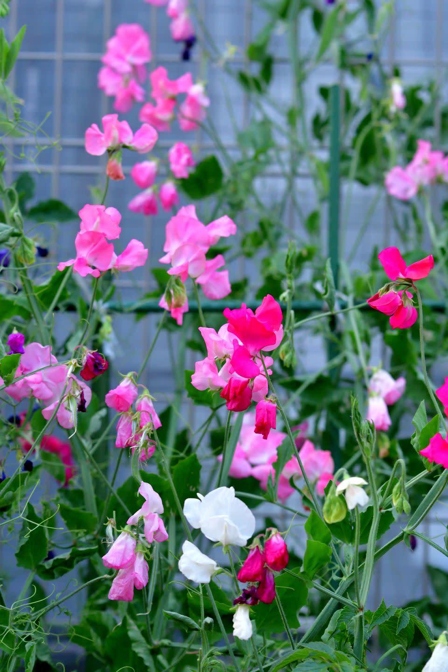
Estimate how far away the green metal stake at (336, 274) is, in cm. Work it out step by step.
Endpoints: (333, 85), (333, 456)
Real size ~ 30.8 cm
Apparent size = 456 - 85 = 371 px
Focal length ~ 2710 px
Depth = focal length * real size / apparent size = 2710 * 30.8 / 371 = 225.0 cm
